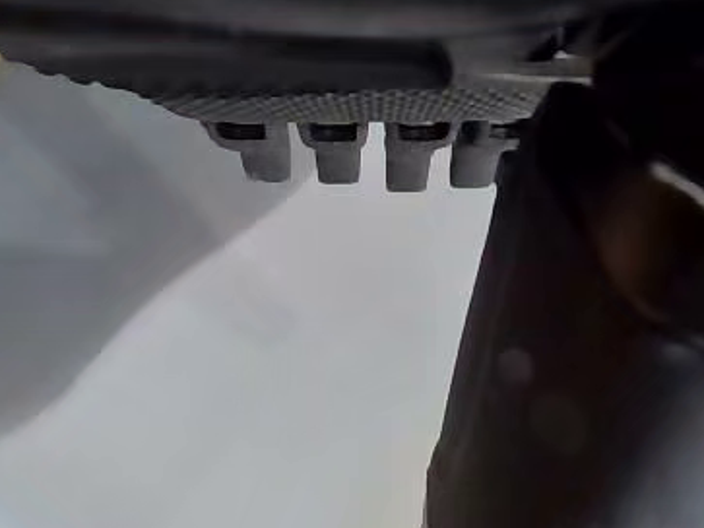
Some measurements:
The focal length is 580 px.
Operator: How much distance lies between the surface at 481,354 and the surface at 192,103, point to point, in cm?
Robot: Roughly 5.1 cm.
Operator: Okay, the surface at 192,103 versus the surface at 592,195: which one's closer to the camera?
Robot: The surface at 592,195.
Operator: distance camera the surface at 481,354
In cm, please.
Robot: Roughly 6.8 cm.
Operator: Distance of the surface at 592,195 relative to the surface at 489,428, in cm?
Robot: Roughly 2.9 cm.
